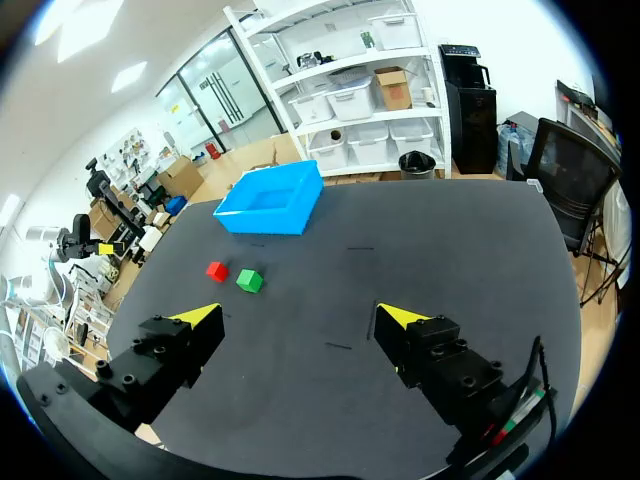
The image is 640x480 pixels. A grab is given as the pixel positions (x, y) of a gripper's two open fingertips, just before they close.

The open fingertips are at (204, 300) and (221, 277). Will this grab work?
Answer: No

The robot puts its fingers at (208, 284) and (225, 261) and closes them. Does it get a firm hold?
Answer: Yes

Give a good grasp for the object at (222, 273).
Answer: [[211, 283], [227, 263]]

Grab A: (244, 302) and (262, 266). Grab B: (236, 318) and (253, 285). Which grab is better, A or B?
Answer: A

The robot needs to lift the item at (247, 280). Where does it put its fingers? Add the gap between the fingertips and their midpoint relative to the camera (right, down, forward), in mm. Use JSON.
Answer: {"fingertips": [[244, 299], [258, 267]], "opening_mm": 68, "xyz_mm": [-101, 91, 366]}

